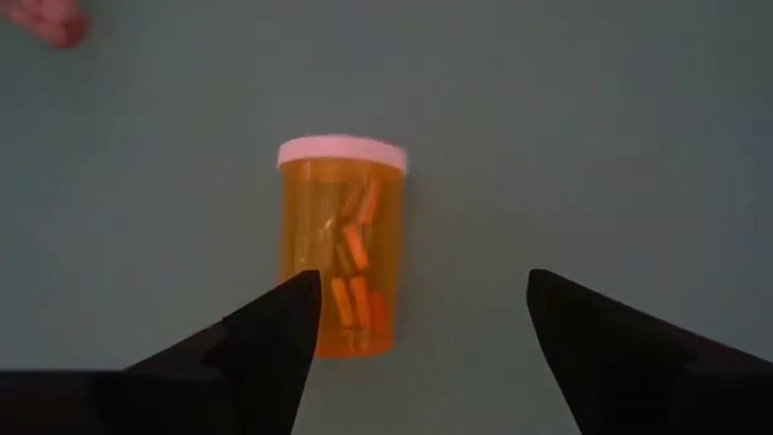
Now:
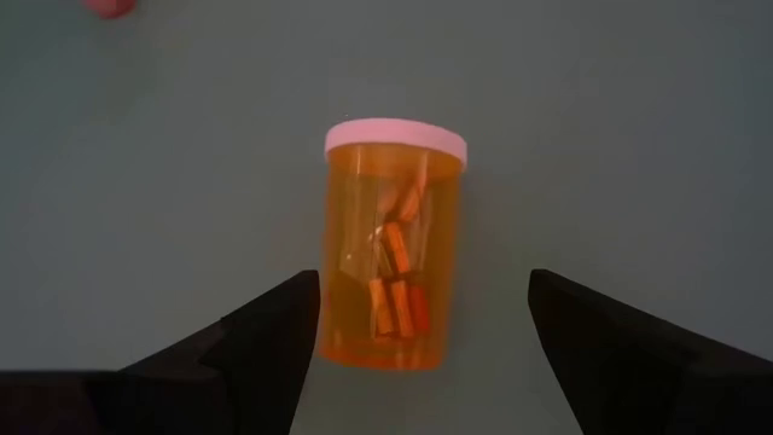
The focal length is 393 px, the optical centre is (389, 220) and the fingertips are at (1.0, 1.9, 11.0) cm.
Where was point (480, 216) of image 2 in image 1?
[419, 215]
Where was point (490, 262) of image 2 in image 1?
[431, 255]
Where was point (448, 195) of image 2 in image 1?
[392, 200]
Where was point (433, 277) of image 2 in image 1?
[382, 271]
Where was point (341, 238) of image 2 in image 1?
[294, 243]
